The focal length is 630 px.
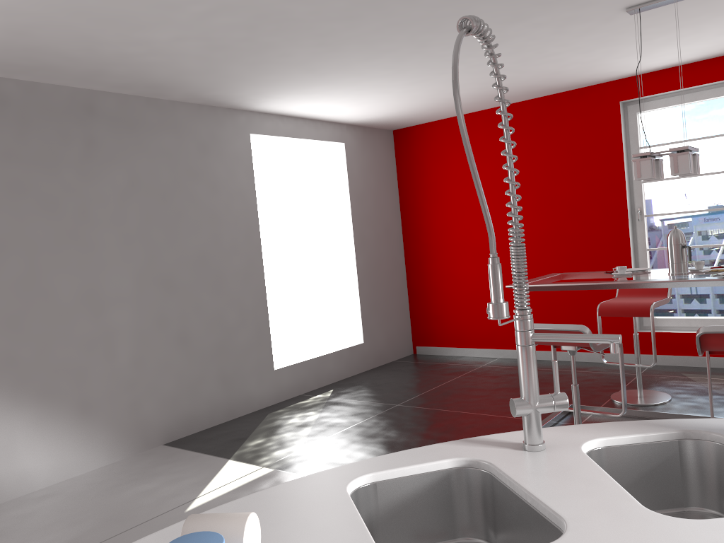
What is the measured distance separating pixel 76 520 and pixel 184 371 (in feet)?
5.08

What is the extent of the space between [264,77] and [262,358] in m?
2.38

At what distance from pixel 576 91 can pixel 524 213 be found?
1250 mm

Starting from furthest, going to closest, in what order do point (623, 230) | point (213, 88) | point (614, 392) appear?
point (623, 230), point (614, 392), point (213, 88)

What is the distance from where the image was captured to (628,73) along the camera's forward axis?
547 cm

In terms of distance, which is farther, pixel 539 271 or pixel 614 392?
pixel 539 271

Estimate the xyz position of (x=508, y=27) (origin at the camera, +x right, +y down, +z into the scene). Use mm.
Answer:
(906, -1511, 3890)

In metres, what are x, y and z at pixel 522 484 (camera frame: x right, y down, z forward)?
(0.31, 0.41, 1.20)

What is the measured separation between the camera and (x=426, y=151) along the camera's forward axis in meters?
6.95

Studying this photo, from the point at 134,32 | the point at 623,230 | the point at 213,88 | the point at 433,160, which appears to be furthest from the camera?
the point at 433,160

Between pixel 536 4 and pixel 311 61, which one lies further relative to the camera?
pixel 311 61

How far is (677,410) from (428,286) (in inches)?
127

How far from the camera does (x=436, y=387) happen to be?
5.64m

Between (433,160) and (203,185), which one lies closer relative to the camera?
(203,185)

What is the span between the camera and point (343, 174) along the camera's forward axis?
6556mm

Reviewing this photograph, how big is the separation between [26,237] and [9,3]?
1594 mm

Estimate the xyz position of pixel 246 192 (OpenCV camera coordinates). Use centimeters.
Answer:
(-100, -68, 543)

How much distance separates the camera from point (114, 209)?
4462mm

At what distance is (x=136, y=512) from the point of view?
3457mm

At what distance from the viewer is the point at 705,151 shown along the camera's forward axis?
539 centimetres

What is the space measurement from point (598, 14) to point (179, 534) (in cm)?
379

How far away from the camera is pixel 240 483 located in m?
3.75

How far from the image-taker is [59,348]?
4108mm
